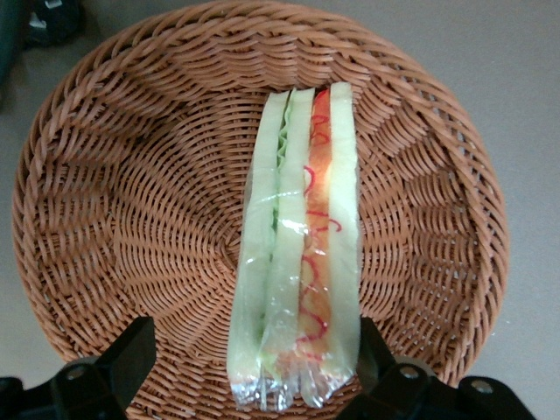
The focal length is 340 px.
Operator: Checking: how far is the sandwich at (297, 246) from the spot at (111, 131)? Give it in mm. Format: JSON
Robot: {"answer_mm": 147}
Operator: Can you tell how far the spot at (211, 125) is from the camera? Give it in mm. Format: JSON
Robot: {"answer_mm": 219}
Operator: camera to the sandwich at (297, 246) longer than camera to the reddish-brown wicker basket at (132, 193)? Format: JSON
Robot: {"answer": false}
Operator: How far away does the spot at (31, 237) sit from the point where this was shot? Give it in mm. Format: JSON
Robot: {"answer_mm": 209}
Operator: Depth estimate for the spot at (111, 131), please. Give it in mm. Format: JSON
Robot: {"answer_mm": 210}
